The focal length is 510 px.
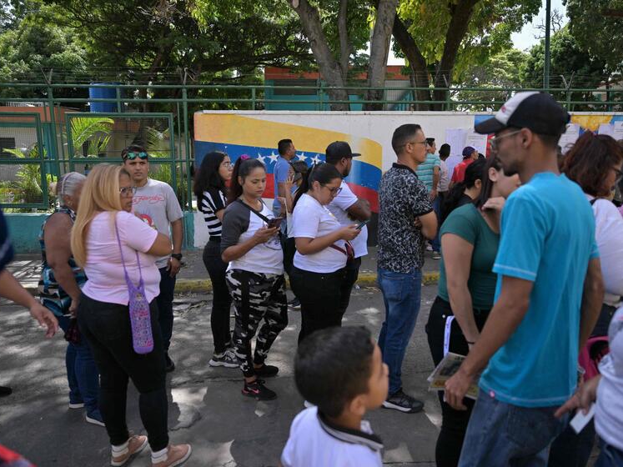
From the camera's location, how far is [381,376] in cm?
163

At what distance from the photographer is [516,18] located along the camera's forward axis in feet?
47.2

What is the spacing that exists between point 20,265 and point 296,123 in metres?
4.76

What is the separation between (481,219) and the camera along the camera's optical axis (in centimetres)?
239

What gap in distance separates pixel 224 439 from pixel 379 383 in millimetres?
2117

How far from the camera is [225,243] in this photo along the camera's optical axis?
12.0 feet

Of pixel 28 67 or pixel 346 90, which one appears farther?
pixel 28 67

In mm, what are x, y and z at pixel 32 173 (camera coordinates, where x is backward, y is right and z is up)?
(-8457, -4583, 995)

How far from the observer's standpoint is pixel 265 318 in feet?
13.0

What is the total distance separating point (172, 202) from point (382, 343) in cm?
212

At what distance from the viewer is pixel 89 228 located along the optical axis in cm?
274

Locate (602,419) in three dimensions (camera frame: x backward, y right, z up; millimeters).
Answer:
(-1544, 901, -577)

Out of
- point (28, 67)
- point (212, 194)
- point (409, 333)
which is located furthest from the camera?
point (28, 67)

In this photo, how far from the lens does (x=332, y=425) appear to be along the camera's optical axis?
1.57 m

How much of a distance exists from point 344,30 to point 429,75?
3.56 metres

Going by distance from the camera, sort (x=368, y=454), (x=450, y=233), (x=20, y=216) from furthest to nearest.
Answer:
(x=20, y=216) > (x=450, y=233) > (x=368, y=454)

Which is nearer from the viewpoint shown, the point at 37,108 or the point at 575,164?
the point at 575,164

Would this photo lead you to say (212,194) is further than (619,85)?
No

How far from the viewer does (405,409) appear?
362cm

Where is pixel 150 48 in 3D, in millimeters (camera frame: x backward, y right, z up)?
(-20848, -6566, 7542)

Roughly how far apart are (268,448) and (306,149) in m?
5.93

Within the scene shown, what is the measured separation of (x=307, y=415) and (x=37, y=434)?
2682 mm

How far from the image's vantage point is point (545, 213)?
1.64 m
